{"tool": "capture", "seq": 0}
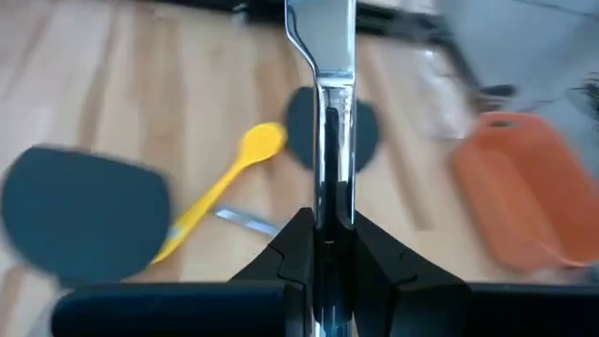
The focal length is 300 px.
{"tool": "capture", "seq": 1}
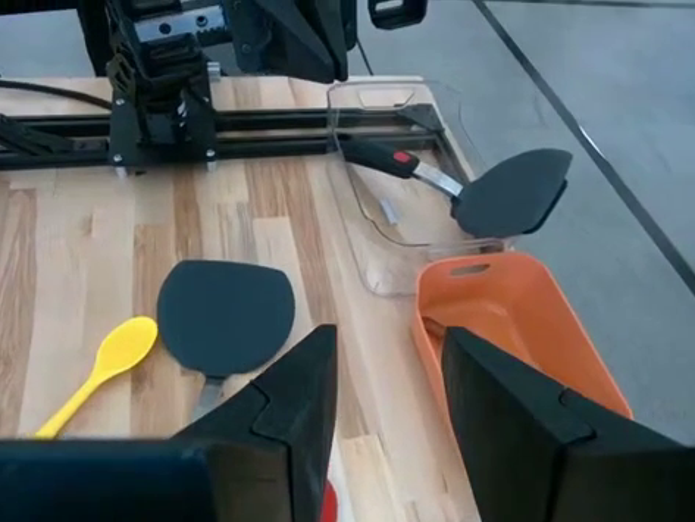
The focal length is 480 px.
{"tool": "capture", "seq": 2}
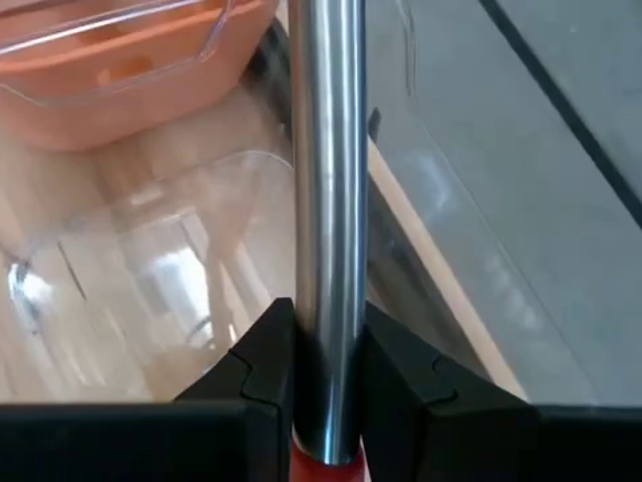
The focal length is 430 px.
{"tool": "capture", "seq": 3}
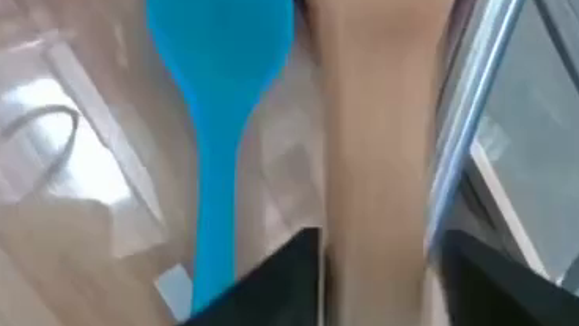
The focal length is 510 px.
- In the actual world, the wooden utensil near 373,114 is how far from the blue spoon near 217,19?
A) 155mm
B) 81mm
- B
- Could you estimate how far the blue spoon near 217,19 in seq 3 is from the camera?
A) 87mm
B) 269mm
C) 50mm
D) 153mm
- D
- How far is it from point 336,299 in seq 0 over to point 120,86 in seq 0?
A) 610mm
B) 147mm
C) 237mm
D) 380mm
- D
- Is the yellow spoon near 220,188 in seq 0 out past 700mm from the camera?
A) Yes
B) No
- B
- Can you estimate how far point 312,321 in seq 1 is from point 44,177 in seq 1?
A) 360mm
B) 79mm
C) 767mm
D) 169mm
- A
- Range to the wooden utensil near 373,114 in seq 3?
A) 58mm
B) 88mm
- B
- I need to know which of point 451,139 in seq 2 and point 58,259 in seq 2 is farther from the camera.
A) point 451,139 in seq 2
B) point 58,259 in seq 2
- A
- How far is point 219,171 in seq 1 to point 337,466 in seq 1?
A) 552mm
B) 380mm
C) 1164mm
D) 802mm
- B
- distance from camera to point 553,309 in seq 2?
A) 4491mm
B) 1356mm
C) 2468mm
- B
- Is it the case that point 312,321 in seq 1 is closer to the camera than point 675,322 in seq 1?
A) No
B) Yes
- B
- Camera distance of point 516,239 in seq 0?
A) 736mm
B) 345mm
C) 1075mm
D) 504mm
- B
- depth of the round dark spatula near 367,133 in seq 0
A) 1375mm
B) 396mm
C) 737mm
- B
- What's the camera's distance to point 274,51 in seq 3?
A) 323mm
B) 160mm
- B
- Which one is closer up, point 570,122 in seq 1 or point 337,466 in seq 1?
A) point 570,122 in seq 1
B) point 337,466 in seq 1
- B
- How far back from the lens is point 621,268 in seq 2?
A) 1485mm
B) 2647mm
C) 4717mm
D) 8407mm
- A
